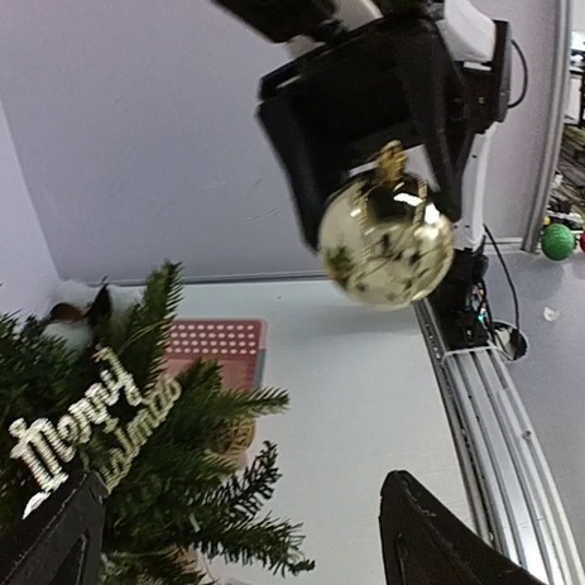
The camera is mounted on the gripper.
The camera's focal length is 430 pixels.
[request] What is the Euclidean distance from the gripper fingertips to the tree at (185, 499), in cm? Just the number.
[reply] 12.7
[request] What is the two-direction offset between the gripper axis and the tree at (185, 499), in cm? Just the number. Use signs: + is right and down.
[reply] (-3.0, 10.2)
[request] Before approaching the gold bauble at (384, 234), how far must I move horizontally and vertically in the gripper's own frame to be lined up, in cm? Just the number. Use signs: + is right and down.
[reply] (4.8, -3.9)
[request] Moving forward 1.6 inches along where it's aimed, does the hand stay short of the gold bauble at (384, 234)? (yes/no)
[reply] yes
